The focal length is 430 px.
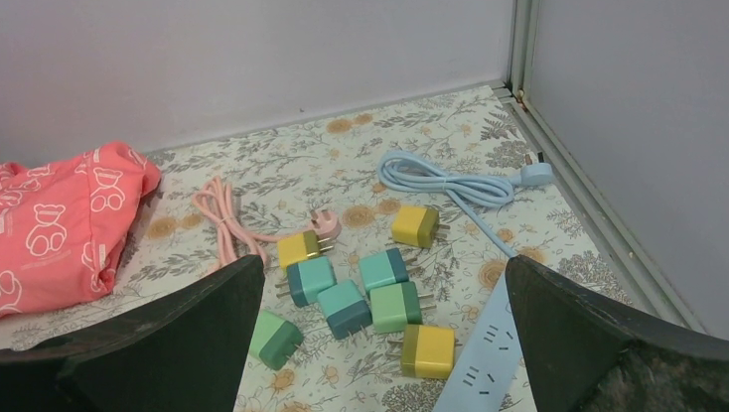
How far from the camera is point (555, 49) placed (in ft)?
1.916

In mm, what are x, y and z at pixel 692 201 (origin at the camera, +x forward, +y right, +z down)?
(388, 311, -5)

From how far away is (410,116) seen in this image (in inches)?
26.06

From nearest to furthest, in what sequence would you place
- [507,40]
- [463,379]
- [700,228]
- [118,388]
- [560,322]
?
[118,388] → [560,322] → [463,379] → [700,228] → [507,40]

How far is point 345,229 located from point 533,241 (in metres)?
0.216

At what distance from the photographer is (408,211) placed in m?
0.485

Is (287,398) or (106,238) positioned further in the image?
(106,238)

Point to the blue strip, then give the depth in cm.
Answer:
(477, 366), 34.4 cm

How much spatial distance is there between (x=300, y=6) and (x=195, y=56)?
0.168m

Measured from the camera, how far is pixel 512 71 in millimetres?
698

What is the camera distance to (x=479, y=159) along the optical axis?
0.566m

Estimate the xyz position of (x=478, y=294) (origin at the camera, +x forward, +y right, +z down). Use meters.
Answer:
(0.425, 0.115, 0.089)

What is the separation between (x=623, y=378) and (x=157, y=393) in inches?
3.45

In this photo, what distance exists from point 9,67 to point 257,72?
1.060 ft

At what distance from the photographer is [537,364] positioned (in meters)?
0.116

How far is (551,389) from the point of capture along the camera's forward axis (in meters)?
0.107

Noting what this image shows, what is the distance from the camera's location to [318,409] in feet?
1.223
